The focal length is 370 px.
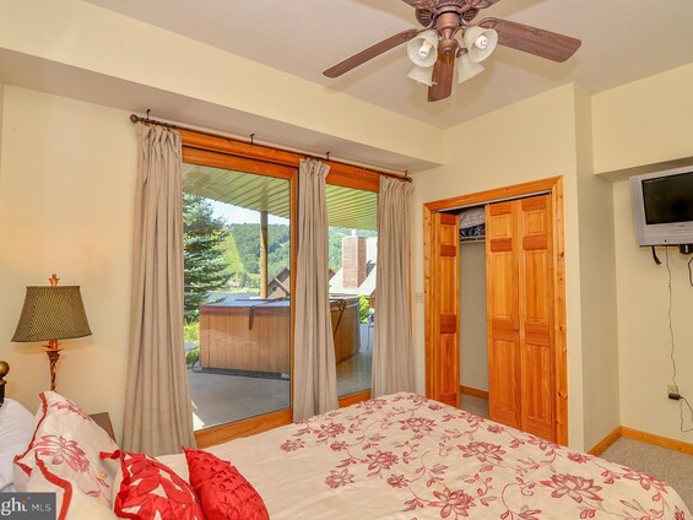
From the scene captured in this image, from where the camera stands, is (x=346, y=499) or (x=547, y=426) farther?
(x=547, y=426)

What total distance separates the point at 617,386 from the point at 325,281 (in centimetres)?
279

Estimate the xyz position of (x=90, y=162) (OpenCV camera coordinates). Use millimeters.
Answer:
(-1644, -628, 2496)

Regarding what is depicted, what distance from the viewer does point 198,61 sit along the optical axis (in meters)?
2.52

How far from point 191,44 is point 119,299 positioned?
5.72ft

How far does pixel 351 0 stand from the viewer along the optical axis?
2106mm

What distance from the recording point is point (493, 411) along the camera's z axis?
3.43m

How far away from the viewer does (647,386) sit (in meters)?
3.12

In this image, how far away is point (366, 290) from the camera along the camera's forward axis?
13.3 feet

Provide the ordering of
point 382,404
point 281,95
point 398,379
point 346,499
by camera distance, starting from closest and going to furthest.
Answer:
point 346,499, point 382,404, point 281,95, point 398,379

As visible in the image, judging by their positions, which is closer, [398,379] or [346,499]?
[346,499]

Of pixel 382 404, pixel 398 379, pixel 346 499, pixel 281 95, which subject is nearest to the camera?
pixel 346 499

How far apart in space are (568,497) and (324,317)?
7.55 ft

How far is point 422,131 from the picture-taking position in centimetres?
377

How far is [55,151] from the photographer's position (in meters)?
2.39

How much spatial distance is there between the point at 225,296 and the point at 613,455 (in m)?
3.39

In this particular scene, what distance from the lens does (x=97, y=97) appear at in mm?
2451

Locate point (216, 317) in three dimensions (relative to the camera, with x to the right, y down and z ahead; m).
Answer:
(-1.03, 0.45, 3.04)

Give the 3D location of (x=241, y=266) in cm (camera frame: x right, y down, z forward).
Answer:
(-87, 6, 316)

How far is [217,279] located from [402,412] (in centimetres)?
177

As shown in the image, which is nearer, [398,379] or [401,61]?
[401,61]

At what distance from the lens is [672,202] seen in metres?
2.73

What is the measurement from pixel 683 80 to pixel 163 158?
384cm
